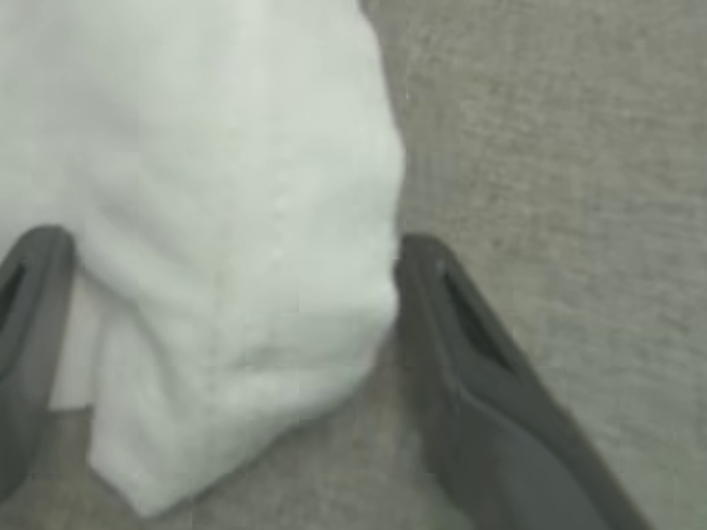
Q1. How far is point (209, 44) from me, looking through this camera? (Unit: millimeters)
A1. About 100 mm

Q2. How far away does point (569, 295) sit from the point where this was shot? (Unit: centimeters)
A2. About 10.6 cm

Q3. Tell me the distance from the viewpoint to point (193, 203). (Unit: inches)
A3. About 3.7 in

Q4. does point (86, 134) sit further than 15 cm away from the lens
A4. Nope

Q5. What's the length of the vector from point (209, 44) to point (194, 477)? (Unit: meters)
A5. About 0.052 m

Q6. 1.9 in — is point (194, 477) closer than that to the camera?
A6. Nope

